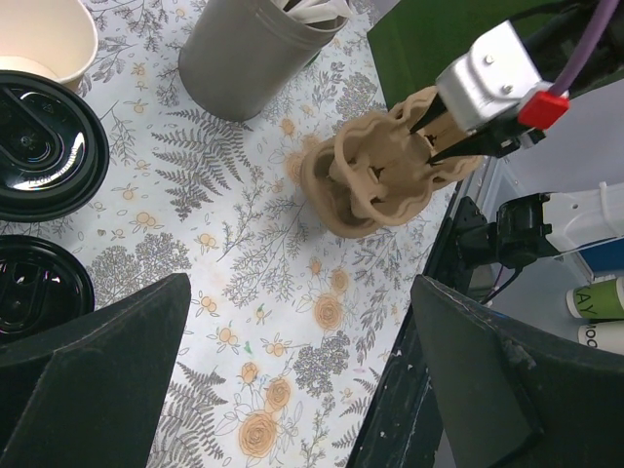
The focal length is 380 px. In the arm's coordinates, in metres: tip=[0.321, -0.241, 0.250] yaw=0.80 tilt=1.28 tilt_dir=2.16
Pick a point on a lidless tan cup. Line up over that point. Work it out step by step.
Lidless tan cup: pixel (49, 36)
Spot straight below the gripper: (150, 329)
Error right in the image ≈ -0.115 m
Error up in the image ≈ 0.197 m
Image right, in the arm's axes = (cos(yaw), sin(yaw)) = (cos(0.80), sin(0.80)) = (0.697, 0.717)
Image up, in the arm's axes = (-sin(yaw), cos(yaw)) = (-0.717, 0.697)
Move = error right · image right + error up · image up = -0.115 · (0.697, 0.717) + 0.197 · (-0.717, 0.697) = (-0.221, 0.055) m
New position = tip + move = (0.321, -0.241) + (-0.221, 0.055) = (0.100, -0.186) m
Distance to move = √((-0.221)² + 0.055²) = 0.228 m
Lined up before the move (within 0.02 m)? 0.228 ≥ 0.02, so no
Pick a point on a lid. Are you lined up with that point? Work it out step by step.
Lid: pixel (53, 136)
Spot straight below the gripper: (150, 329)
Error right in the image ≈ -0.095 m
Error up in the image ≈ 0.095 m
Image right, in the arm's axes = (cos(yaw), sin(yaw)) = (cos(0.80), sin(0.80)) = (0.697, 0.717)
Image up, in the arm's axes = (-sin(yaw), cos(yaw)) = (-0.717, 0.697)
Move = error right · image right + error up · image up = -0.095 · (0.697, 0.717) + 0.095 · (-0.717, 0.697) = (-0.134, -0.002) m
New position = tip + move = (0.321, -0.241) + (-0.134, -0.002) = (0.187, -0.243) m
Distance to move = √((-0.134)² + (-0.002)²) = 0.134 m
Lined up (within 0.02 m)? 0.134 ≥ 0.02, so no
